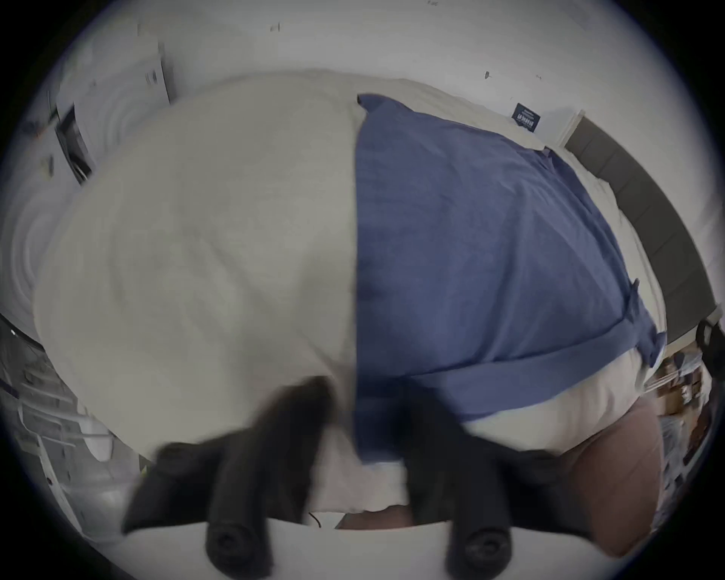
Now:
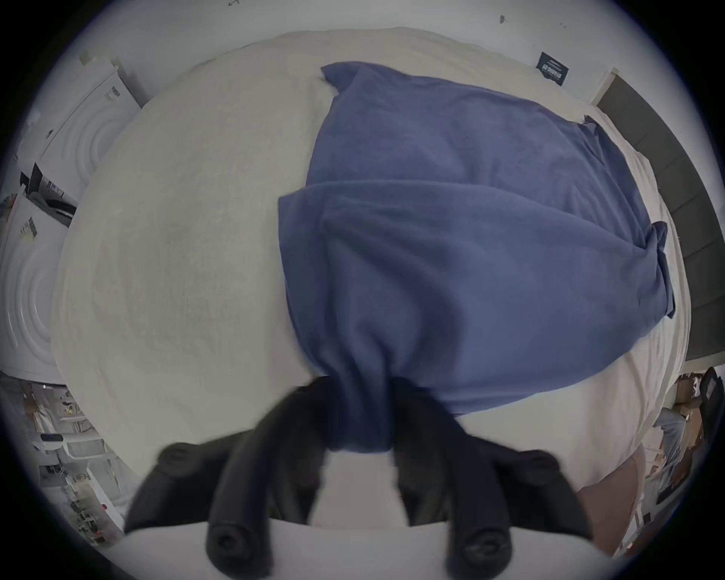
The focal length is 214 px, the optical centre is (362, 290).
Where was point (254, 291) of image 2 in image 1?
[322, 185]
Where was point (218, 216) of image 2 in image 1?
[291, 154]
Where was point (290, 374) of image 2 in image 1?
[346, 226]
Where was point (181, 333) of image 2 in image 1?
[246, 207]
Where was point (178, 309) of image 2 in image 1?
[247, 194]
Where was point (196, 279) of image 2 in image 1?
[270, 179]
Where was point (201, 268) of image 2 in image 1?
[276, 174]
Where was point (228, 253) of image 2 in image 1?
[301, 169]
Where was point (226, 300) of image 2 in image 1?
[297, 189]
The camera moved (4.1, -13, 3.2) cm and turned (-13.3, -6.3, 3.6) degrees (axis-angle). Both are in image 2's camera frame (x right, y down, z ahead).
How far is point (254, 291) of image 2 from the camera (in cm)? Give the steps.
In image 1: (322, 185)
Lens distortion: too large to triangulate
Depth: about 12.0 cm
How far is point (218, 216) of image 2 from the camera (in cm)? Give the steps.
In image 1: (291, 154)
Lens distortion: too large to triangulate
Depth: about 13.3 cm
